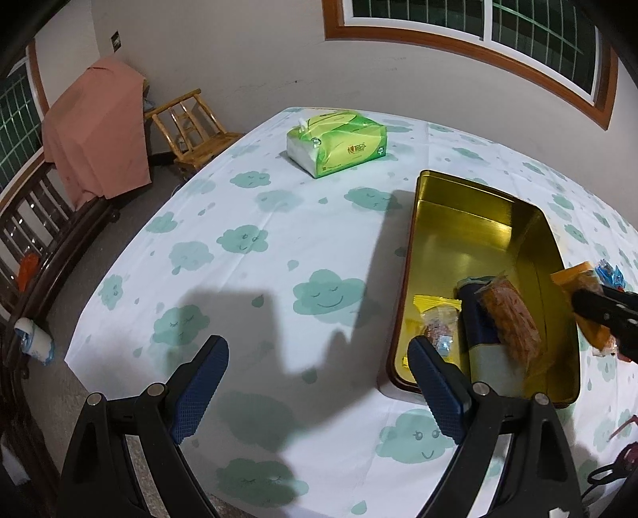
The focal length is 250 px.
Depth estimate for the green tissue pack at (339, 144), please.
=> about 30.8 centimetres
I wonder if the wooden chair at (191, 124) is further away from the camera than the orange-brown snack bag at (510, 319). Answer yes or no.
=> yes
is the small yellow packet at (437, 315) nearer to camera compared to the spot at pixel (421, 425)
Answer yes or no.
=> no
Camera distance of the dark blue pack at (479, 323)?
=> about 16.6 centimetres
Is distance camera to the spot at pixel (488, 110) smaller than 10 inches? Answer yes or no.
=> no
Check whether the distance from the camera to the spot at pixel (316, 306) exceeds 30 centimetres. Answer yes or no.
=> no
